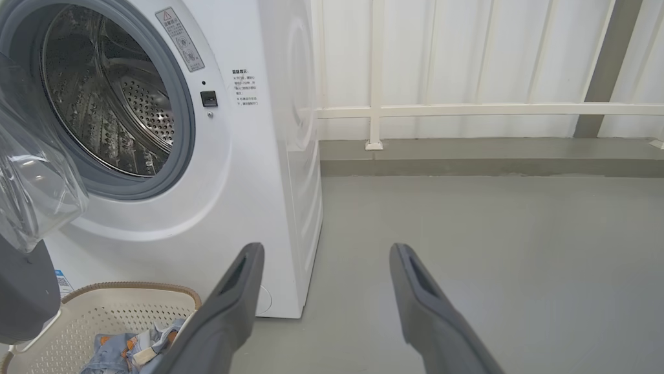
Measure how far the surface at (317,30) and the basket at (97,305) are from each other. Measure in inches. Just about 39.7 in.
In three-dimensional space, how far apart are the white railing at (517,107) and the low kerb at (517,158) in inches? I get 7.0 in.
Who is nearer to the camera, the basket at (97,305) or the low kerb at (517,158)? The closer one is the basket.
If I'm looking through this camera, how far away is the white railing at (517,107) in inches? Somewhere near 44.2 in.
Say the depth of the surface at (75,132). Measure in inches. Estimated at 21.6 in.
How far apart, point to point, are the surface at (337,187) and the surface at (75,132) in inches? Roughly 31.4 in.
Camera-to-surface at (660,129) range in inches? Maybe 43.7 in.
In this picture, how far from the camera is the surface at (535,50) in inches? It's roughly 42.9 in from the lens.
